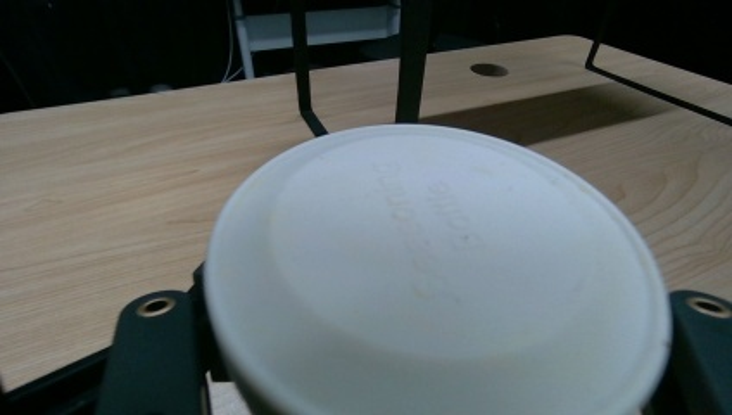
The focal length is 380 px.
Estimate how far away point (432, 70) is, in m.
0.57
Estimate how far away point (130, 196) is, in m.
0.31
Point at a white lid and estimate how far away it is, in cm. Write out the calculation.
Position in the image: (441, 277)
Opposite edges: (206, 269), (658, 269)
Apparent size = 658 − 206 = 452 px
Real size ≈ 8.6 cm
Distance from the camera = focal length × real size / apparent size = 380 × 8.6 / 452 = 7.2 cm
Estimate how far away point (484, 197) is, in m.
0.09
